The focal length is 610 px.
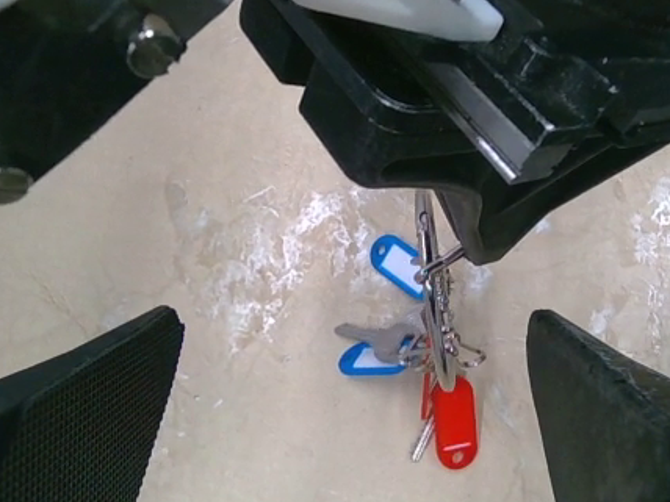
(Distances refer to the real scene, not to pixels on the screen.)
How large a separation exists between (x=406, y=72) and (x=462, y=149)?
20mm

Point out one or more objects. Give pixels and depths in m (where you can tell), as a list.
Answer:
- red tag (454, 419): 0.308 m
- keyring (428, 297)

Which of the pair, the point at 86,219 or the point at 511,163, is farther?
the point at 86,219

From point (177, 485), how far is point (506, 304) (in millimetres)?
203

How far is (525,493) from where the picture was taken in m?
0.30

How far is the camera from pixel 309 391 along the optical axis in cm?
33.9

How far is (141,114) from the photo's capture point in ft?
1.34

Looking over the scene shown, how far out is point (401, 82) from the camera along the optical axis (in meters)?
0.09

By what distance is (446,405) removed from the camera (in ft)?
1.01

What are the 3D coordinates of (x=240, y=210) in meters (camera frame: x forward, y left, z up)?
(0.376, 0.057, 0.025)

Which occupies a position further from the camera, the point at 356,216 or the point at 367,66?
the point at 356,216

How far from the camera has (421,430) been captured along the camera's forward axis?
32.2 cm

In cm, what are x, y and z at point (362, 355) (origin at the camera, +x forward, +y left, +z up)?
(32.6, -1.5, -5.5)

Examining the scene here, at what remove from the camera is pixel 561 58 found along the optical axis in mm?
74

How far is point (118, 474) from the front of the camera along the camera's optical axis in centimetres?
11.9

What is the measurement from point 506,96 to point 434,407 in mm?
257

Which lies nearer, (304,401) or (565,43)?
(565,43)

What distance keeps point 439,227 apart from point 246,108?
0.15m
